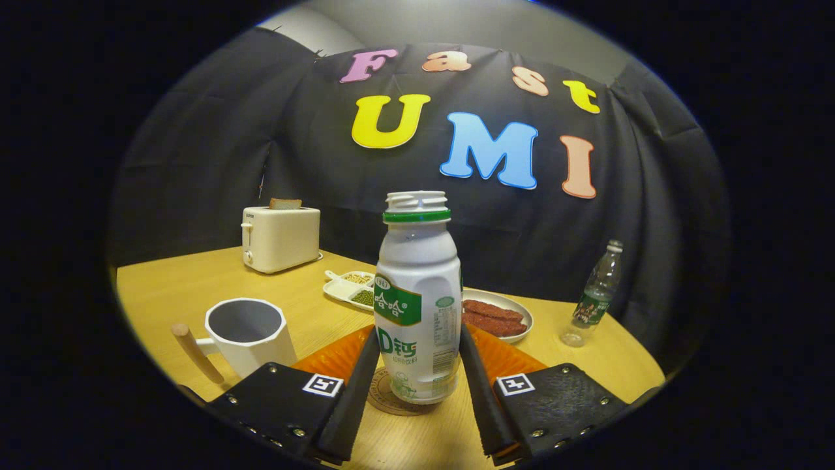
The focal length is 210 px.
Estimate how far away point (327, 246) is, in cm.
90.4
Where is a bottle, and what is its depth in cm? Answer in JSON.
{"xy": [419, 286], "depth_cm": 10.2}
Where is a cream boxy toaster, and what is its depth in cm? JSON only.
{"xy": [279, 230], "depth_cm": 47.3}
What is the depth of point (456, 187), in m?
0.736
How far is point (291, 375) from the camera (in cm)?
6.2
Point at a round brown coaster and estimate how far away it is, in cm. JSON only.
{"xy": [383, 399], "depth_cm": 16.0}
